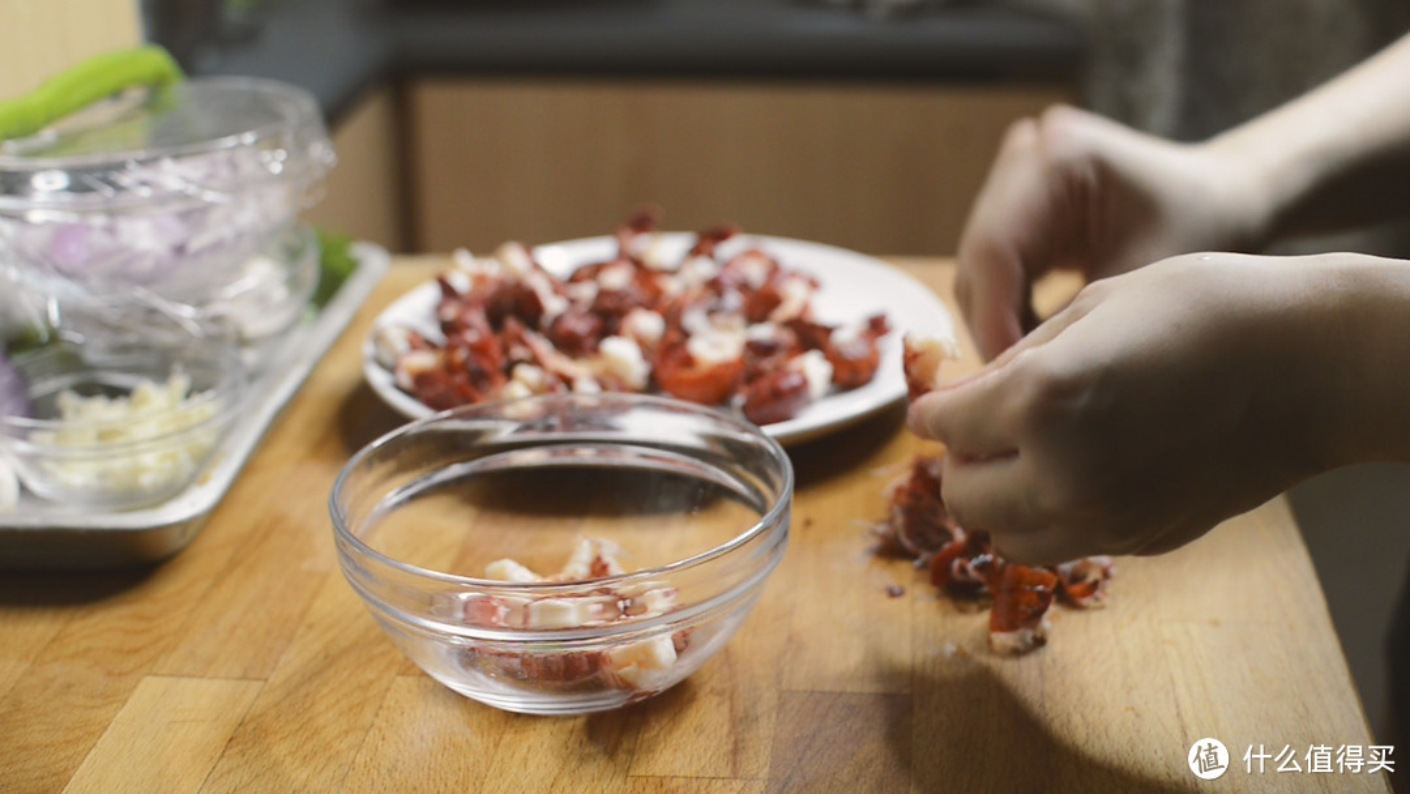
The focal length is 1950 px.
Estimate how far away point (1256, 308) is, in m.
0.53
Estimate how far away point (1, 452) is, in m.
0.66
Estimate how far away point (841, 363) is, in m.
0.72
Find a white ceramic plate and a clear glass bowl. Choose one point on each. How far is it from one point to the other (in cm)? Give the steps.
White ceramic plate: pixel (811, 259), depth ≈ 85.6 cm
Clear glass bowl: pixel (538, 523), depth ≈ 65.0 cm
Offset across the image ≈ 14.5 cm
Depth offset = 85.6 - 65.0 = 20.6 cm
Total distance = √(offset across the image² + depth offset²) = √(14.5² + 20.6²) = 25.2 cm
